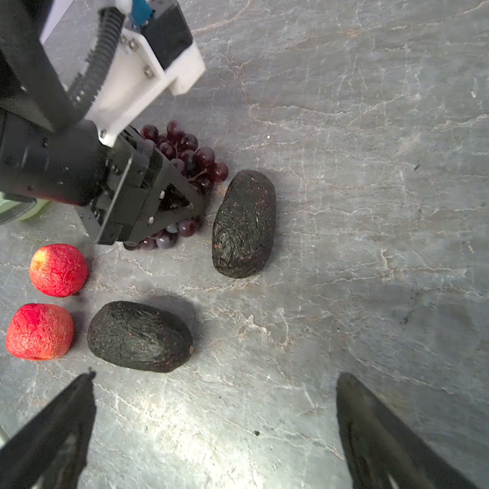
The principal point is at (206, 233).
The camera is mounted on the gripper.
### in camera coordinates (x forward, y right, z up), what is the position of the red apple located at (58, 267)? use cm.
(28.1, -15.6, -3.6)

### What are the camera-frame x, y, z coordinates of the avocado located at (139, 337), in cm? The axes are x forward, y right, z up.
(21.2, -5.6, -7.6)

